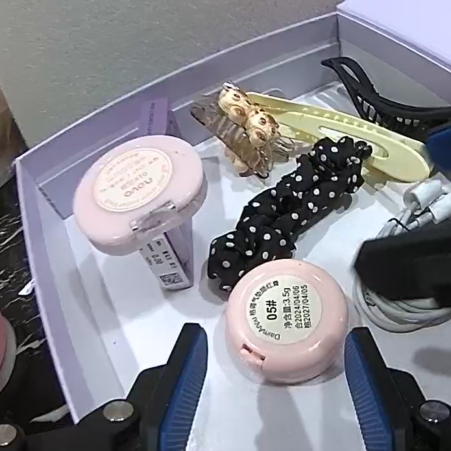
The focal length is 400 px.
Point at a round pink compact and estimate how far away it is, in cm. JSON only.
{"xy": [287, 323], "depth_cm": 14.7}
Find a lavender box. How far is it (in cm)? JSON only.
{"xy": [41, 222], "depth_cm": 17.2}
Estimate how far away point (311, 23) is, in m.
0.225
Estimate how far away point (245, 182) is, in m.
0.221
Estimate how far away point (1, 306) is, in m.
0.196
